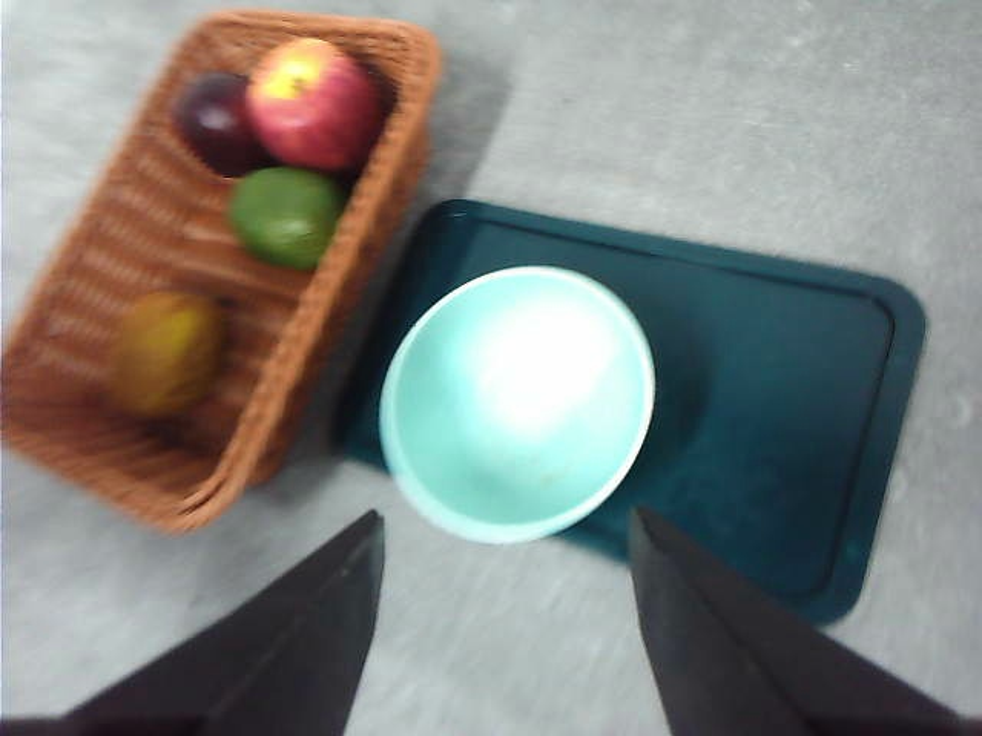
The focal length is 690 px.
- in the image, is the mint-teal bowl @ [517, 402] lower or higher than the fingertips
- higher
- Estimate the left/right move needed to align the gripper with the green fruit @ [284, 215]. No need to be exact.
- left by 12 centimeters
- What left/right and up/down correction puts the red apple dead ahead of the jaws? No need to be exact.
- left by 10 centimeters, then up by 7 centimeters
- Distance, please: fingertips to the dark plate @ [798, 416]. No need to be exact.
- 23 centimeters
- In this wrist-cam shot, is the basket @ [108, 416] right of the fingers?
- no
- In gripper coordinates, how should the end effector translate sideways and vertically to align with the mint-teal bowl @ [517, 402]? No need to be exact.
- right by 1 centimeter, then down by 7 centimeters
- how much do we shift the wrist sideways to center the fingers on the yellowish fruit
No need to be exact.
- left by 18 centimeters
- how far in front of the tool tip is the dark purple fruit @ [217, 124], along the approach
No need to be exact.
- 31 centimeters
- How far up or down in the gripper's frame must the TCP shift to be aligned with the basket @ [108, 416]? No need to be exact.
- down by 11 centimeters
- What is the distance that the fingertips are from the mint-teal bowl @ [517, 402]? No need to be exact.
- 23 centimeters
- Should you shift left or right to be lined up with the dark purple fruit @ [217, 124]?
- left
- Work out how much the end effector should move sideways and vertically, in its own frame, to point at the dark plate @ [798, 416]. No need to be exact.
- right by 13 centimeters, then down by 6 centimeters
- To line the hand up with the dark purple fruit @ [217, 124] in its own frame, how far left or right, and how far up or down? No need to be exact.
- left by 16 centimeters, then up by 6 centimeters
